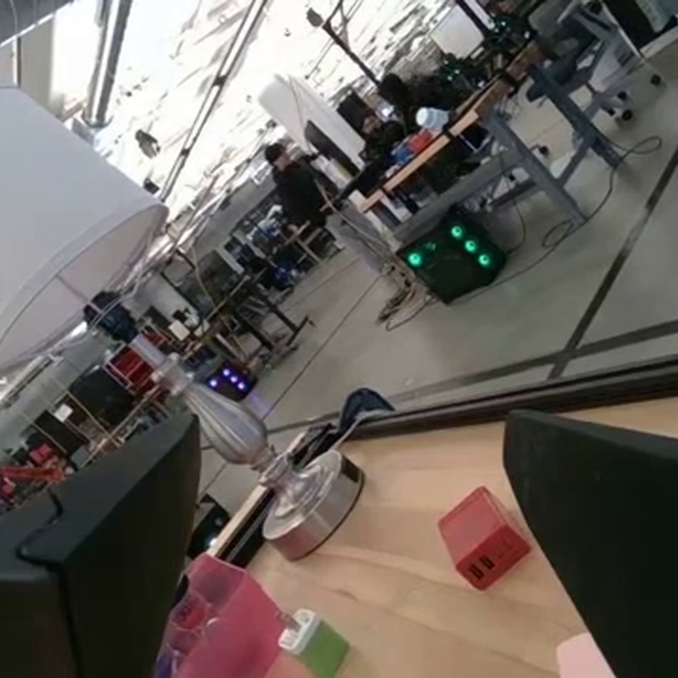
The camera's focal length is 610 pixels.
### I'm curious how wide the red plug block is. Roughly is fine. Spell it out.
forty-four millimetres

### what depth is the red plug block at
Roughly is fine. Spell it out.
three hundred ninety-three millimetres

